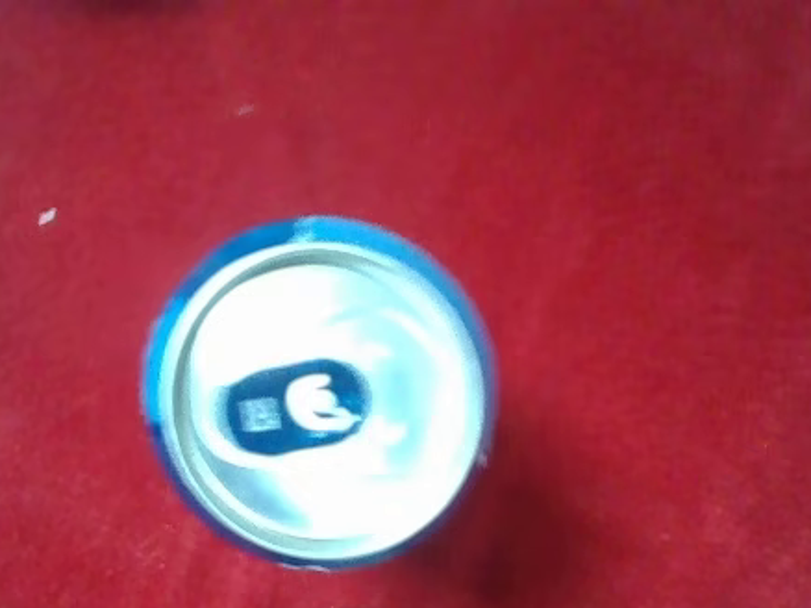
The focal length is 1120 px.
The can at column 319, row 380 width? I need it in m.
Approx. 0.061m
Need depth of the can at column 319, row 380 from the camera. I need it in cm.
Approx. 19.4cm
